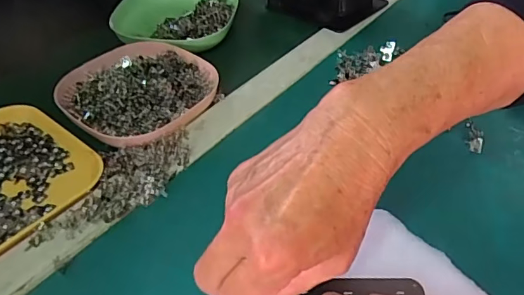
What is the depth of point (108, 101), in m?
0.45
